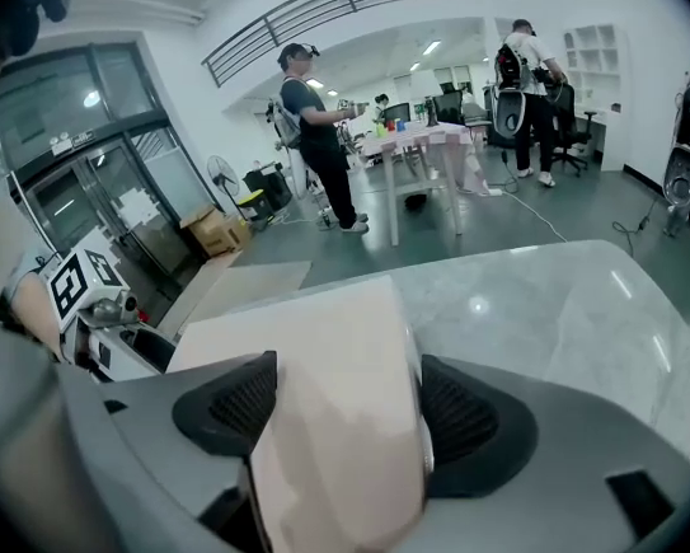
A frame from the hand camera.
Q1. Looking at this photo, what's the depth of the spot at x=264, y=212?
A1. About 299 cm.

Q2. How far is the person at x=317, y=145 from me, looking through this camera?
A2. About 120 cm.

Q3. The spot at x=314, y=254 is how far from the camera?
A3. About 178 cm.

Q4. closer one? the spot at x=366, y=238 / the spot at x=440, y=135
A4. The spot at x=440, y=135.

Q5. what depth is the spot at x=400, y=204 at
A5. About 189 cm.

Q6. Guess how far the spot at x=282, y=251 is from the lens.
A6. About 208 cm.

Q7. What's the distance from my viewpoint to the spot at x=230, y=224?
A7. About 245 cm.

